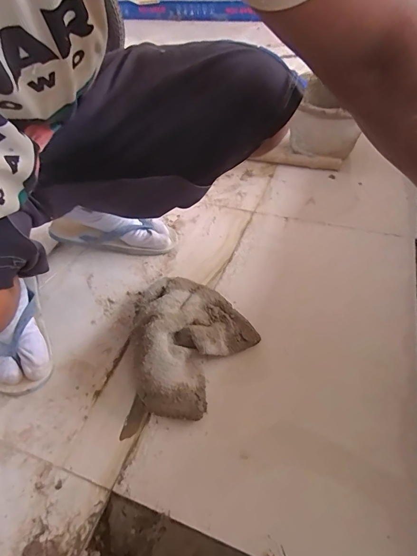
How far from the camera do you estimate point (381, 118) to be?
269 millimetres

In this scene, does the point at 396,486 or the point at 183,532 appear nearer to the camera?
the point at 183,532

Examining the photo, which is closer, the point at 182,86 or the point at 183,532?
the point at 183,532

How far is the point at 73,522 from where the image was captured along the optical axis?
38.0 cm

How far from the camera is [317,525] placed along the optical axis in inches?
23.58

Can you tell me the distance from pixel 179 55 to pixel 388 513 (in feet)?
2.44

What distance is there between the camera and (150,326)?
0.48m

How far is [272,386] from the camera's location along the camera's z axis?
0.81 metres

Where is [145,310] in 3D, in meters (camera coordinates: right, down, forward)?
(-0.096, 0.049, 0.523)

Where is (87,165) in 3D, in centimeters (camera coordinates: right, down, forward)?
(-15.6, -14.5, 44.6)

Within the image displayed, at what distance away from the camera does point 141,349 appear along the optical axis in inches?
18.29

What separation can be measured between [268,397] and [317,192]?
0.51 meters

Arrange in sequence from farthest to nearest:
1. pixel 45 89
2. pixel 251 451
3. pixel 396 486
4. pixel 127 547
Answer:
pixel 251 451 → pixel 396 486 → pixel 127 547 → pixel 45 89

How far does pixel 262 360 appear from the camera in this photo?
2.761 feet

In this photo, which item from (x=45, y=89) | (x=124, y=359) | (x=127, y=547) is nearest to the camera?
(x=45, y=89)

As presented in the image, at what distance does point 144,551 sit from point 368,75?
48.6cm

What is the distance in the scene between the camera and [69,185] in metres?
0.44

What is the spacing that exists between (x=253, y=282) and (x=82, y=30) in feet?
1.67

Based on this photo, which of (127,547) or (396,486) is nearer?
(127,547)

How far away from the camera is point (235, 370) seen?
0.84 m

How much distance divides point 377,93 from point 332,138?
2.281 ft

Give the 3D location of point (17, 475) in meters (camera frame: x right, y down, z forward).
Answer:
(-0.230, 0.238, 0.417)

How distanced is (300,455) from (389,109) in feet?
2.16
